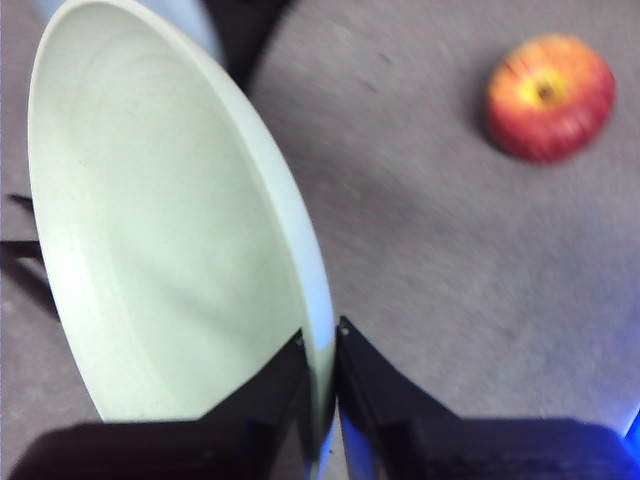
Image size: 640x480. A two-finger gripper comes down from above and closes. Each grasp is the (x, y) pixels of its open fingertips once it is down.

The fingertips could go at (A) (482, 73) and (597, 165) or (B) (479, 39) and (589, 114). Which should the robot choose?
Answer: A

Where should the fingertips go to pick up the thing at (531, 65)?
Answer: [[471, 100], [627, 122]]

